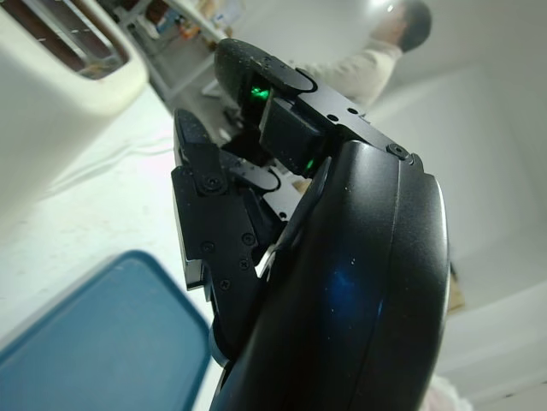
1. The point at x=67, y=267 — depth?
Roughly 8.9 in
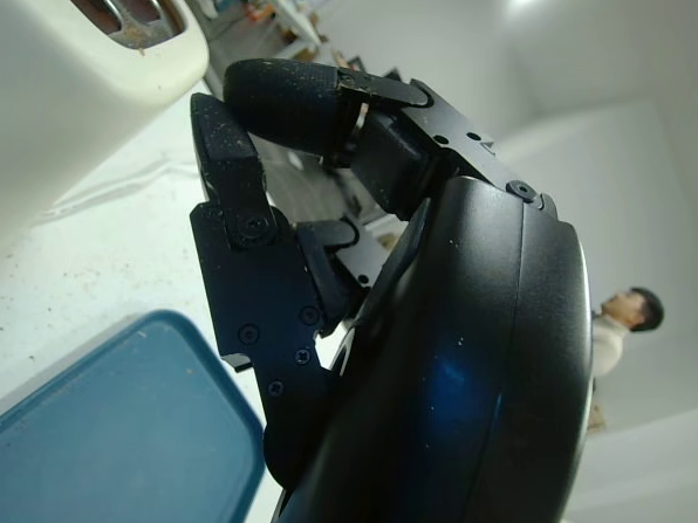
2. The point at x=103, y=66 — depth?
Roughly 4.1 in
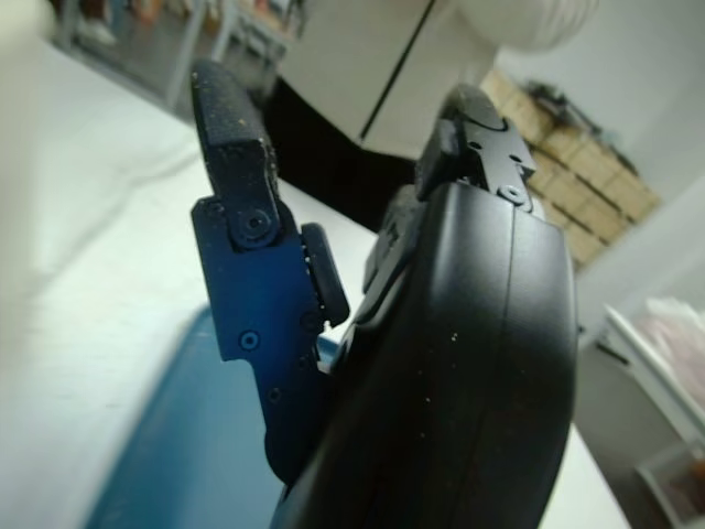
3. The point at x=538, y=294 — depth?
Roughly 2.6 in
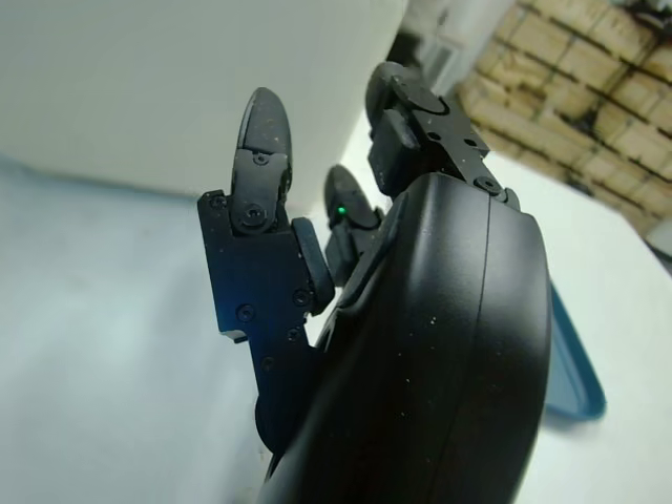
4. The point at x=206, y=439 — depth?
Roughly 6.9 in
